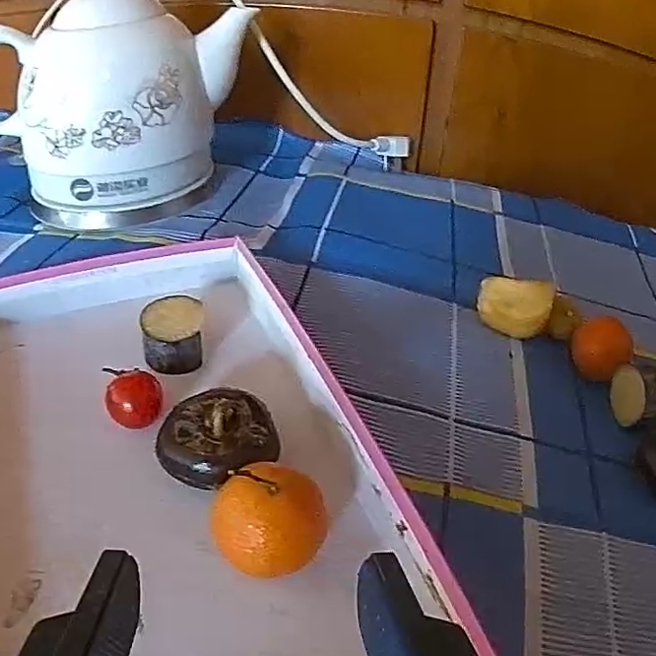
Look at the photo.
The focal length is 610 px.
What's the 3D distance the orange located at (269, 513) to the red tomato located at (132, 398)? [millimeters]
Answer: ~92 mm.
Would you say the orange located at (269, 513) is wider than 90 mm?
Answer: No.
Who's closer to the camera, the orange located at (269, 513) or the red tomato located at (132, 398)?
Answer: The orange.
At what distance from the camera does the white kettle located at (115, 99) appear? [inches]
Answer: ~14.2 in.
